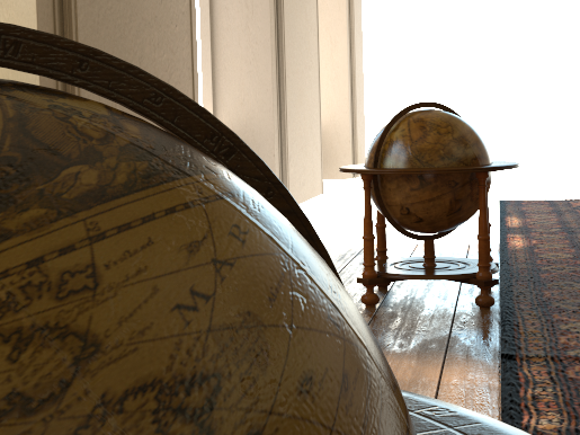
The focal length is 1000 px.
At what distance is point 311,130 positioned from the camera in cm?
1731

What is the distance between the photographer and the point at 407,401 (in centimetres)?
127

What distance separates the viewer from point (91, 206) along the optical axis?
671mm

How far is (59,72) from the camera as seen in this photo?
36.9 inches

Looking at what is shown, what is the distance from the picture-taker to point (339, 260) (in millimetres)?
9574

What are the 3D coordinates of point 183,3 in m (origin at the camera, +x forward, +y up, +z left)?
(10.15, 2.20, 1.10)

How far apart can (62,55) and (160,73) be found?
8647 millimetres

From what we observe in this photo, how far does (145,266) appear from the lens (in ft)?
2.15

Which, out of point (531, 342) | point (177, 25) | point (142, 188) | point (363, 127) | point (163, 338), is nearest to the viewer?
point (163, 338)

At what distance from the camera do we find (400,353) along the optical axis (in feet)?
19.0

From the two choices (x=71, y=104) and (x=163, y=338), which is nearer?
(x=163, y=338)

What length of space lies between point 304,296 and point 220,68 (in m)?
14.3

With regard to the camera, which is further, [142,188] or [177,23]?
[177,23]

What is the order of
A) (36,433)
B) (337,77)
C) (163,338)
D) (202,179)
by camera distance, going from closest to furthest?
(36,433)
(163,338)
(202,179)
(337,77)

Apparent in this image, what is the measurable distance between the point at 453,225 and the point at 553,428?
310 cm

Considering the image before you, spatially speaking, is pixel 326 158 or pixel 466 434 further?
pixel 326 158

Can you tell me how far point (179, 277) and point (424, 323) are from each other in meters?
6.03

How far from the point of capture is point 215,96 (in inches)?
587

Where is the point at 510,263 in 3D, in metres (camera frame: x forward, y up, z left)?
(9.02, -0.39, -1.92)

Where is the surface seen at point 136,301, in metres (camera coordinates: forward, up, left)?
(0.63, -0.05, 0.10)

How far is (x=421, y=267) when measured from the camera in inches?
292

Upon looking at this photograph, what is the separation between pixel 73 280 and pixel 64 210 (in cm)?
6

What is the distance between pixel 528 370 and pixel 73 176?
484 centimetres
